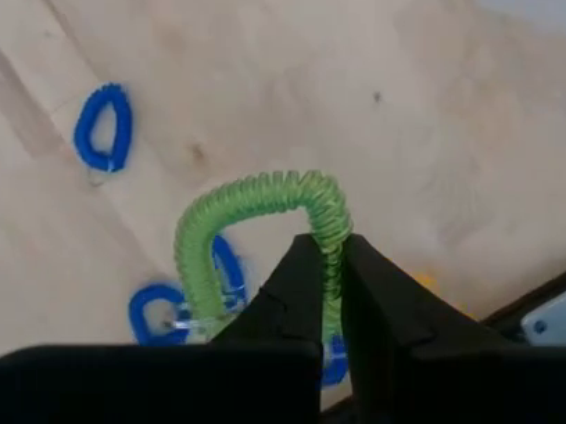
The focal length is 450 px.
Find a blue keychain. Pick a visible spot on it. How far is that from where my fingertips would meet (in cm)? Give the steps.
Where the fingertips would meet: at (326, 254), depth ≈ 10.9 cm
Blue keychain: at (110, 97), depth ≈ 30.3 cm
Forward = object depth - fingertip depth = 30.3 - 10.9 = 19.4 cm
Right of the fingertips ≈ -12.8 cm
Down from the fingertips ≈ -7.3 cm
Distance = √(forward² + right² + down²) = √(19.4² + (-12.8)² + (-7.3)²) = 24.4 cm
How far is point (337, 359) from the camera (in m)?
0.35
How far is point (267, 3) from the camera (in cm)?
30.3
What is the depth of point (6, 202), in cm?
32.1
